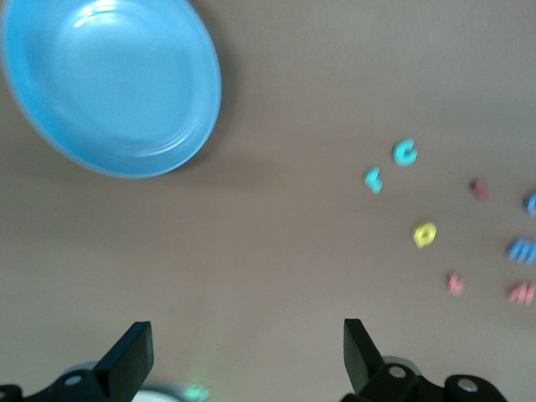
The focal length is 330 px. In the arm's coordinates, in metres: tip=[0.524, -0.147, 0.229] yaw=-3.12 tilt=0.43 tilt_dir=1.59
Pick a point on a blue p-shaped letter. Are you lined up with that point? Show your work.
Blue p-shaped letter: at (404, 154)
Going straight down, the gripper lands at: (260, 157)
Gap right in the picture ≈ 0.164 m
Gap up in the picture ≈ 0.000 m
Picture right, in the arm's axes = (cos(yaw), sin(yaw)) = (cos(-3.12), sin(-3.12)) = (-1.000, -0.022)
Picture up, in the arm's axes = (-sin(yaw), cos(yaw)) = (0.022, -1.000)
Move = gap right · picture right + gap up · picture up = 0.164 · (-1.000, -0.022) + 0.000 · (0.022, -1.000) = (-0.164, -0.004) m
New position = tip + move = (0.524, -0.147) + (-0.164, -0.004) = (0.360, -0.151) m
Length of the move = √((-0.164)² + (-0.004)²) = 0.164 m
Lined up (within 0.02 m)? 0.164 ≥ 0.02, so no
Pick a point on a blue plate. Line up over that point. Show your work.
Blue plate: at (115, 79)
Going straight down, the gripper lands at: (260, 157)
Gap right in the picture ≈ -0.142 m
Gap up in the picture ≈ 0.088 m
Picture right, in the arm's axes = (cos(yaw), sin(yaw)) = (cos(-3.12), sin(-3.12)) = (-1.000, -0.022)
Picture up, in the arm's axes = (-sin(yaw), cos(yaw)) = (0.022, -1.000)
Move = gap right · picture right + gap up · picture up = -0.142 · (-1.000, -0.022) + 0.088 · (0.022, -1.000) = (0.144, -0.085) m
New position = tip + move = (0.524, -0.147) + (0.144, -0.085) = (0.668, -0.232) m
Length of the move = √(0.144² + (-0.085)²) = 0.167 m
Already lined up (within 0.02 m)? 0.167 ≥ 0.02, so no
